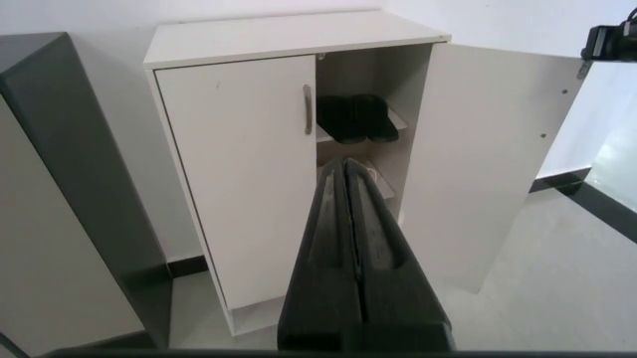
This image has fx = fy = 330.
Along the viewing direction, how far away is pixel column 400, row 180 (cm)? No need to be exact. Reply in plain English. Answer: Approximately 78 cm.
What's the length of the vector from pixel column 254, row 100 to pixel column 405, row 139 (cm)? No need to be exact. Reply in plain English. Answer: Straight line: 35 cm.
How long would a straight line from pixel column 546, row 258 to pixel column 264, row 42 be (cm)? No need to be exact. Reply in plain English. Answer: Straight line: 116 cm.
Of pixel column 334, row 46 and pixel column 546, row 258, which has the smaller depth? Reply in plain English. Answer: Should be pixel column 334, row 46.
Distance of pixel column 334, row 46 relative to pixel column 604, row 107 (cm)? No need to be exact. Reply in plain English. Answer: 126 cm or so.
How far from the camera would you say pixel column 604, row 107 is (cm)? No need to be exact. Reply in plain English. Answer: Around 122 cm.
